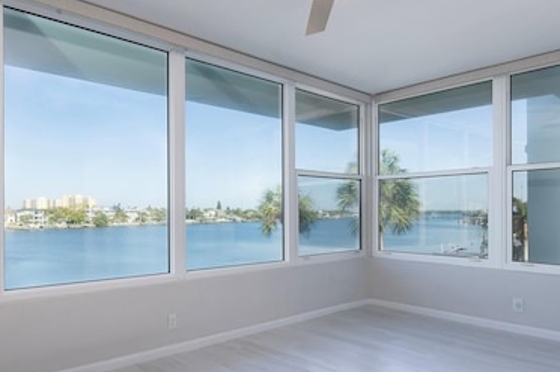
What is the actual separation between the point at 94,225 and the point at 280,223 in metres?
2.06

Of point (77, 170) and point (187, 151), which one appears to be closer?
point (77, 170)

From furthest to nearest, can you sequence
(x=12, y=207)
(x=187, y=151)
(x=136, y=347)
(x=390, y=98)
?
(x=390, y=98)
(x=187, y=151)
(x=136, y=347)
(x=12, y=207)

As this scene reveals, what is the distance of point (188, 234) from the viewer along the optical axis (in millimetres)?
3663

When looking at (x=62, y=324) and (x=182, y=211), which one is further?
(x=182, y=211)

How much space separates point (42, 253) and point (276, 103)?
281cm

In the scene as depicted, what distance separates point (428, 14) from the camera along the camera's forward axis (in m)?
3.39

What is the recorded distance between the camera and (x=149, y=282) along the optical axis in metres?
3.31

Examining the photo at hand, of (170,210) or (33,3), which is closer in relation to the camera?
(33,3)

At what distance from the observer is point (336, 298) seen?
5.13 meters

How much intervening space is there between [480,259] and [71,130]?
429cm

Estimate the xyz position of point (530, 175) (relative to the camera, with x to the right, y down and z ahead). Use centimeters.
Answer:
(241, -9, 463)

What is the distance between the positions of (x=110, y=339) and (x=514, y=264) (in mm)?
3960

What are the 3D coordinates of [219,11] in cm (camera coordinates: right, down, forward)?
(-47, -129, 315)

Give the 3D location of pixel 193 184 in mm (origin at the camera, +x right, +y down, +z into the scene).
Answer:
(-801, -10, 3754)

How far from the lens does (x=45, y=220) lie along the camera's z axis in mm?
2814

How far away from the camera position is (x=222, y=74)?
4.11 meters

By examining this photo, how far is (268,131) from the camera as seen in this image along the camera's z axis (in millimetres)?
4530

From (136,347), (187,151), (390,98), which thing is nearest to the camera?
(136,347)

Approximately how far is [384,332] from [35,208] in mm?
3426

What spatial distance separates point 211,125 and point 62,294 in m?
2.01

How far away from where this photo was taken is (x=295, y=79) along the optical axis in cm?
466

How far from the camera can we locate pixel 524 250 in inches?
182
